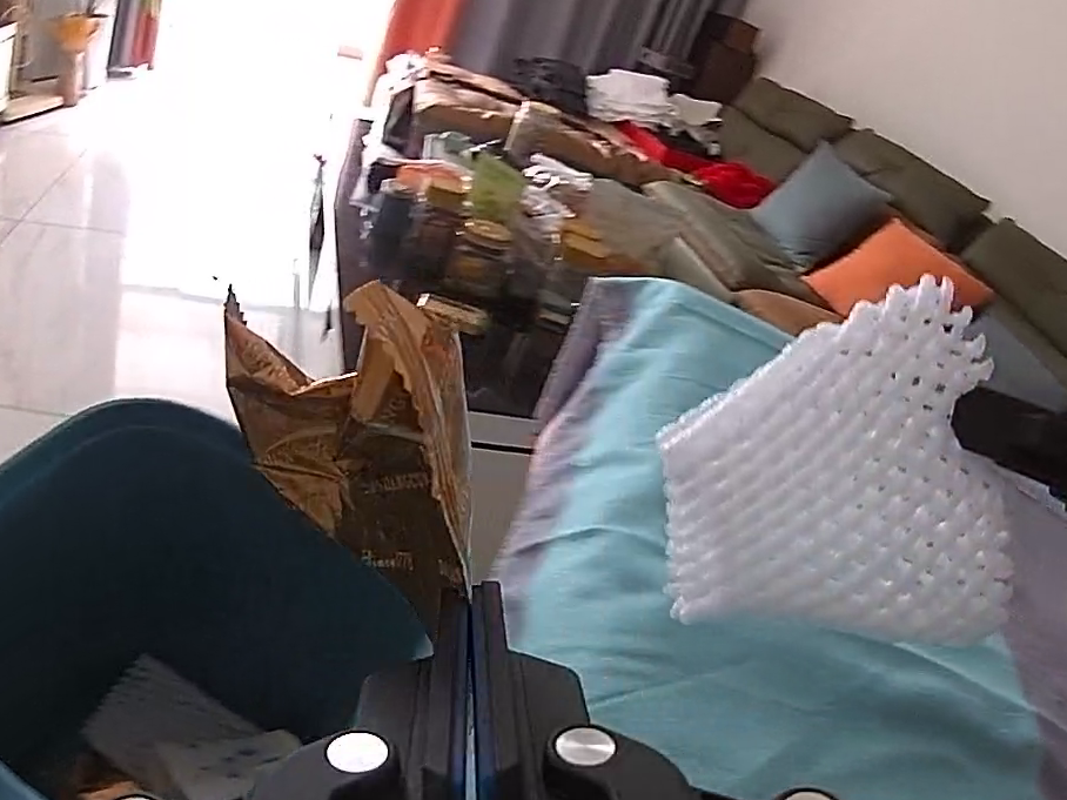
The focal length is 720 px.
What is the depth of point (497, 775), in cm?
7.3
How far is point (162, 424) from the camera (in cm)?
30.1
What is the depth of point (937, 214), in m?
1.683
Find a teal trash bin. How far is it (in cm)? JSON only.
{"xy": [8, 558], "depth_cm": 24.1}
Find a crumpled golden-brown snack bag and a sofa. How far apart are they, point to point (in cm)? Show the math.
Crumpled golden-brown snack bag: pixel (355, 441), depth ≈ 13.2 cm
Sofa: pixel (925, 206), depth ≈ 172.1 cm
Gap across the image ≈ 148.8 cm
Depth gap = 172.1 − 13.2 = 158.9 cm
Distance = √(gap across the image² + depth gap²) = √(148.8² + 158.9²) = 217.7 cm
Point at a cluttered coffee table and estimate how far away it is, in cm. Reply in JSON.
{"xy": [478, 217], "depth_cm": 104.9}
